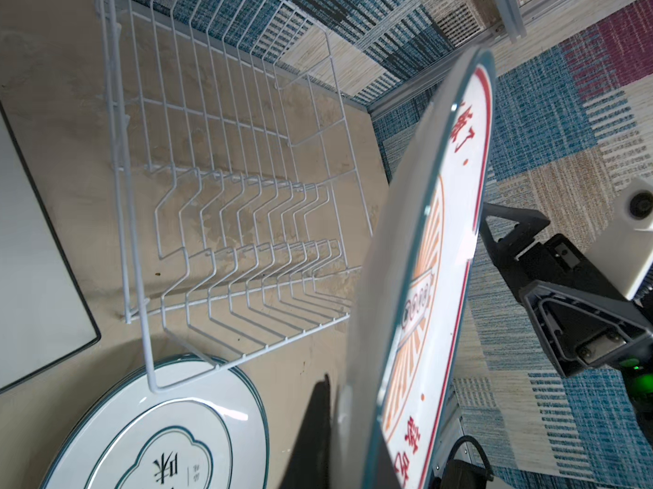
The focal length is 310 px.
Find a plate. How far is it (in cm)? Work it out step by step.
Pixel: (169, 451)
Endpoints: (67, 439), (268, 439)
Size in the image = 268 − 67 = 201 px
Actual size ≈ 19.0 cm
Distance from the camera = focal length × actual size / size in the image = 310 × 19.0 / 201 = 29.3 cm
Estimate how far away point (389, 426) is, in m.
0.120
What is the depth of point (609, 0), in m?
0.598
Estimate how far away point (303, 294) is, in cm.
50.3
